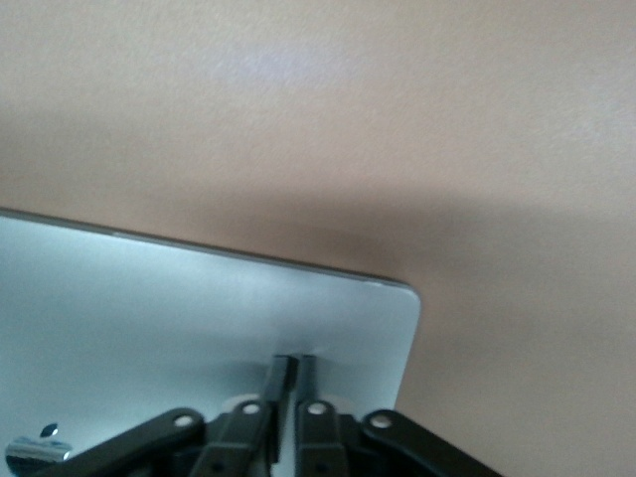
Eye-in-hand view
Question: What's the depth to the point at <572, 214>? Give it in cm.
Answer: 15.5 cm

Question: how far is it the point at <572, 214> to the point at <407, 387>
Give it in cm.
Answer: 10.2 cm

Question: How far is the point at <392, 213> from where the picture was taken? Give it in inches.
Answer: 6.1 in

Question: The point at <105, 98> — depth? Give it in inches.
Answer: 5.6 in

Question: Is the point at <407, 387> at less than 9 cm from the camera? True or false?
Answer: false

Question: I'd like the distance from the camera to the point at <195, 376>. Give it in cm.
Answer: 16.3 cm

